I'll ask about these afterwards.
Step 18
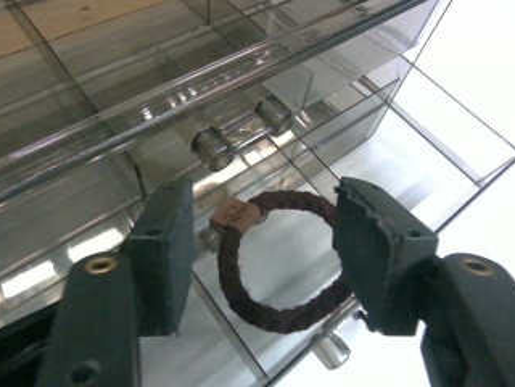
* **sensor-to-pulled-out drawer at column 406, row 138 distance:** 24 centimeters.
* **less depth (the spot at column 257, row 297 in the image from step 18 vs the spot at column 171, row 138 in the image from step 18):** The spot at column 171, row 138 in the image from step 18.
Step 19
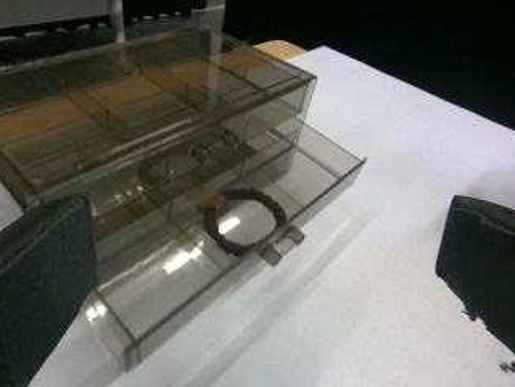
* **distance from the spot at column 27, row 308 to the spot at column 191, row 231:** 21 centimeters.
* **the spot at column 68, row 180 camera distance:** 16 centimeters.
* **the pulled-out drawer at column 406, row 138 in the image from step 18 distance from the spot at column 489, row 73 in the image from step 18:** 11 centimeters.
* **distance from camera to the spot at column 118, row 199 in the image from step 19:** 19 centimeters.
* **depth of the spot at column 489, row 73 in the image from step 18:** 29 centimeters.
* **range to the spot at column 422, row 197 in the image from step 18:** 22 centimeters.
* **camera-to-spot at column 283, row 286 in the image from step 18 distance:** 18 centimeters.
